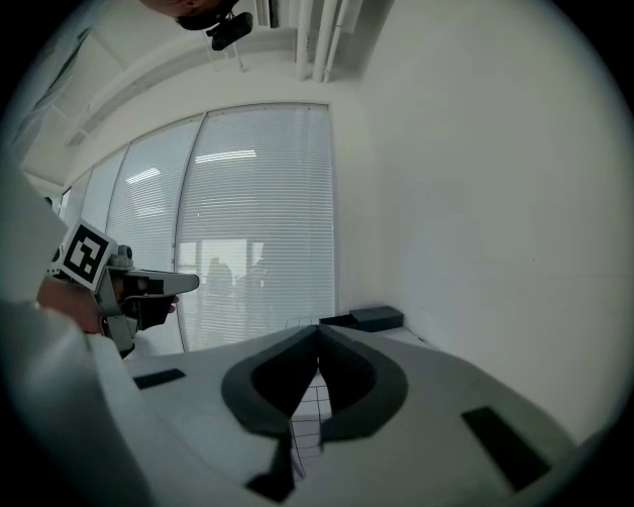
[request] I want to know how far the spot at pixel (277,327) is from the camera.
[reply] 85.3 centimetres
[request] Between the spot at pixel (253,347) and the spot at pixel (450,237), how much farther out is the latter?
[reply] 35.2 centimetres
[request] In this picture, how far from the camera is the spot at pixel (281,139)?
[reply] 90.7 centimetres
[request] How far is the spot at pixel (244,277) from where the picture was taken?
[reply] 85.4 centimetres
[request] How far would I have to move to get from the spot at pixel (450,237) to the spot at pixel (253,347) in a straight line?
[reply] 60.8 centimetres
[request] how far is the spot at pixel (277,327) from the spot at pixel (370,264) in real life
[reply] 68.0 centimetres
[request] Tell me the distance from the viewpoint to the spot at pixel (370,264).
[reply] 88.8 centimetres
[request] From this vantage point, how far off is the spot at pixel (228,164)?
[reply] 86.1 centimetres
